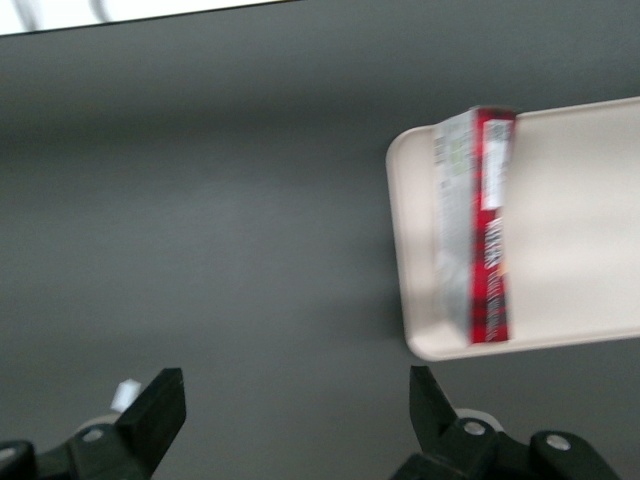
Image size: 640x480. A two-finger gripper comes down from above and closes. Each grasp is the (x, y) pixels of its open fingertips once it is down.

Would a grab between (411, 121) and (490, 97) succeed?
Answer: No

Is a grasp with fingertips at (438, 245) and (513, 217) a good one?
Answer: Yes

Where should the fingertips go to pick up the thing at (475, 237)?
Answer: [[437, 233], [515, 212]]

